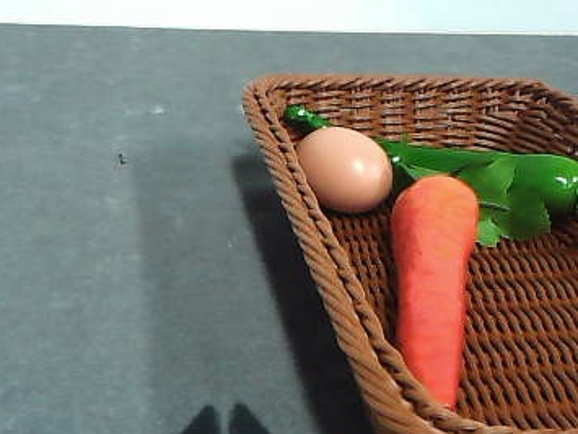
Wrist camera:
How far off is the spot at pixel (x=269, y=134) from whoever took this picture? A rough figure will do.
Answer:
about 37 cm
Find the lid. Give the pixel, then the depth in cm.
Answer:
no lid in this image
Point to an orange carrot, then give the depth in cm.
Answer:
(x=437, y=278), 31 cm
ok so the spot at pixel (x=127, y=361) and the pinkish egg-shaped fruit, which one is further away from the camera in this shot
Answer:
the pinkish egg-shaped fruit
